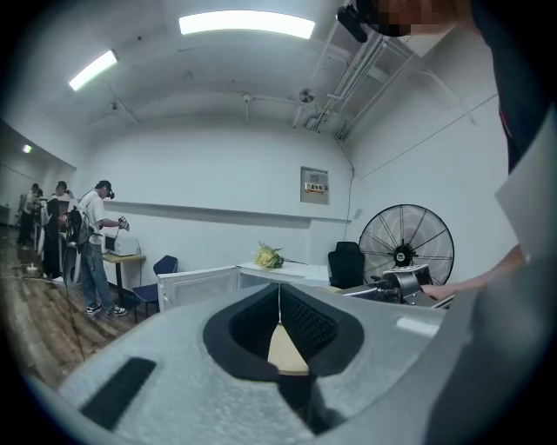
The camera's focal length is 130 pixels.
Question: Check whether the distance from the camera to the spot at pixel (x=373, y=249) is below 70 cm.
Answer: no

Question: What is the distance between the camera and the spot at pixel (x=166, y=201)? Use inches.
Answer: about 57.5 in

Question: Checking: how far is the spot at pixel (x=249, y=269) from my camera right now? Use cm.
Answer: about 59.7 cm

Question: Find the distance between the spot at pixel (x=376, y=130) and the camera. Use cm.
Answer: about 134.4 cm

